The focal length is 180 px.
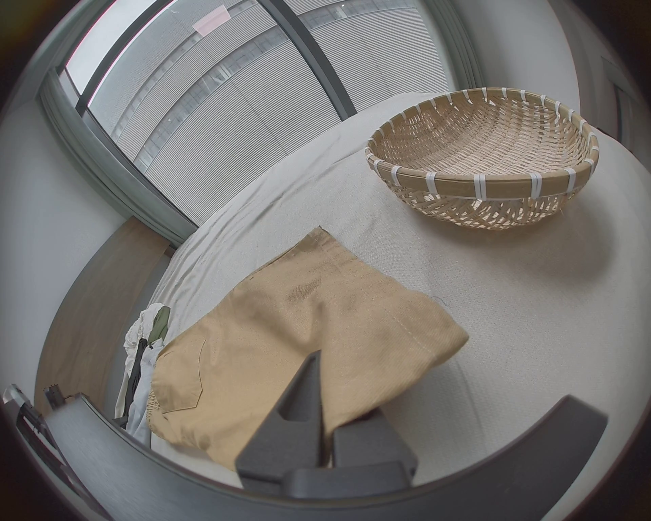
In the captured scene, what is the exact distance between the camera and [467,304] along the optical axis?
0.354 ft

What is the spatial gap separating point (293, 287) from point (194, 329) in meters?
0.227

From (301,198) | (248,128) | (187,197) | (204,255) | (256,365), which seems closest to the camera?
(256,365)

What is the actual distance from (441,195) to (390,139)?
170 millimetres

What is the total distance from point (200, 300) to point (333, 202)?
0.380 metres

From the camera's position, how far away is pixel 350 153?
41.4 cm

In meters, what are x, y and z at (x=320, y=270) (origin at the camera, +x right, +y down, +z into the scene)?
(-0.004, 0.009, 0.185)

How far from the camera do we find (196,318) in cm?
33.2

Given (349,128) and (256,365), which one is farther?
(349,128)

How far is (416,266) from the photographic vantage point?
0.151 meters

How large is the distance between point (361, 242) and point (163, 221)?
4.854 feet

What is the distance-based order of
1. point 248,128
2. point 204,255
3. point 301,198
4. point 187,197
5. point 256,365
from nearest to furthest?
point 256,365 < point 301,198 < point 204,255 < point 248,128 < point 187,197

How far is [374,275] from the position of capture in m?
0.154

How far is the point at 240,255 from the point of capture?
377mm

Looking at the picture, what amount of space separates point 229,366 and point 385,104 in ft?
3.703

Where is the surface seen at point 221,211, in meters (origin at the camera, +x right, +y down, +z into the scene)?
(-0.634, -0.307, 0.969)

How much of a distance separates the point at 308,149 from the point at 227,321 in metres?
0.791

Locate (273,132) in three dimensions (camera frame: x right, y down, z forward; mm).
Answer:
(-319, -818, 940)

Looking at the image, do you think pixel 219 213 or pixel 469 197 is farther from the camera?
pixel 219 213

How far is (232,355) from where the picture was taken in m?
0.173

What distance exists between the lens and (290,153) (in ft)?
3.404

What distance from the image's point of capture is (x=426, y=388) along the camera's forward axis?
92 mm

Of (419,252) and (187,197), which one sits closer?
(419,252)
